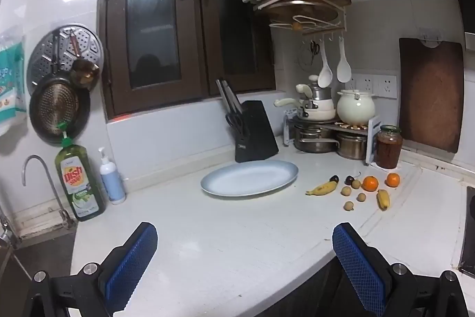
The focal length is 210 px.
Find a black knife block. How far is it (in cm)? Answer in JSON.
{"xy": [254, 133], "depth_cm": 77.5}
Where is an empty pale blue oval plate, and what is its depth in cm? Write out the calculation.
Pixel: (250, 178)
Edges: (200, 184), (297, 173)
Apparent span = sqrt((297 - 200)**2 + (184 - 173)**2) = 98 px
Actual span ~ 30.5 cm
Distance = focal length * actual span / apparent span = 210 * 30.5 / 98 = 65.4 cm
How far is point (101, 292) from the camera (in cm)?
5.5
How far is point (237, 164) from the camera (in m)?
0.752
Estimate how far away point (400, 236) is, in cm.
34.3
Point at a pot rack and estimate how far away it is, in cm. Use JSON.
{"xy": [370, 141], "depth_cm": 64.3}
